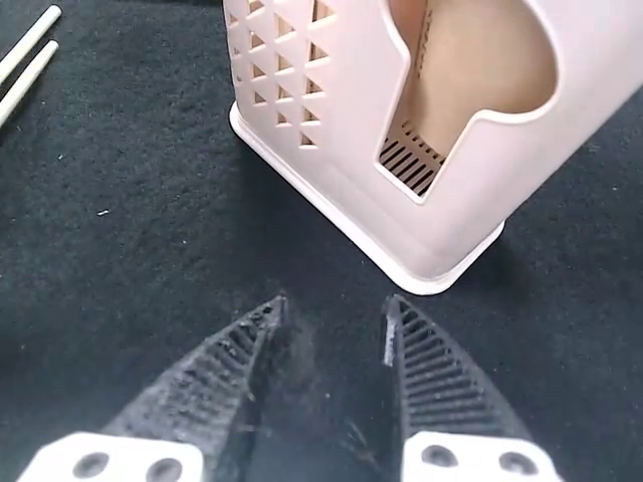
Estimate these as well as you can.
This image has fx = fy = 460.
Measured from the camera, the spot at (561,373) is 19.3 cm away.
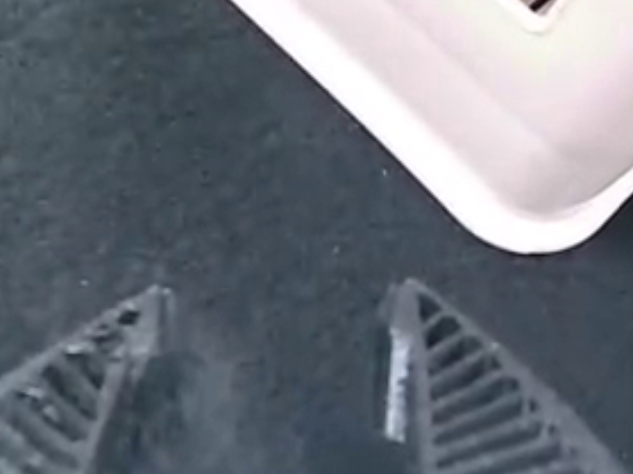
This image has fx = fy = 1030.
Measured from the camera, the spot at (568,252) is 19.8 cm away.
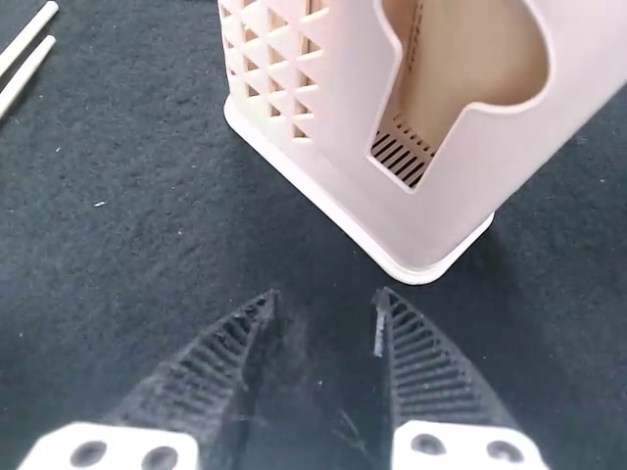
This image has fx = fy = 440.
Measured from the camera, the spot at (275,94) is 18.8 cm away.
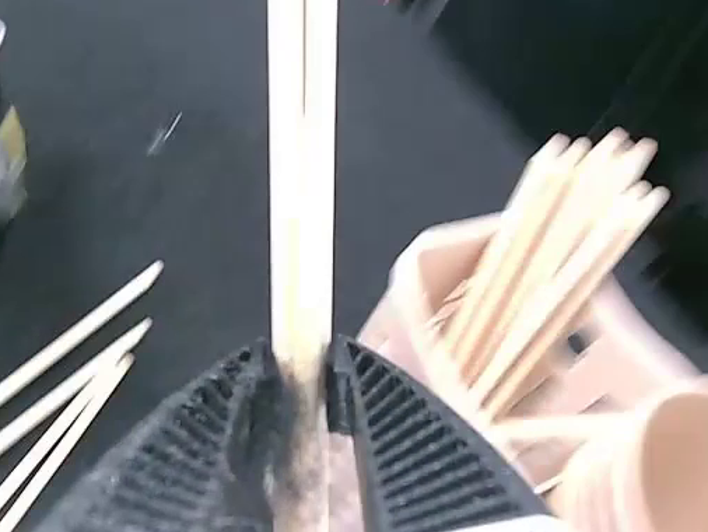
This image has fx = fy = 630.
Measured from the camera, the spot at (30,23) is 38.7 cm away.
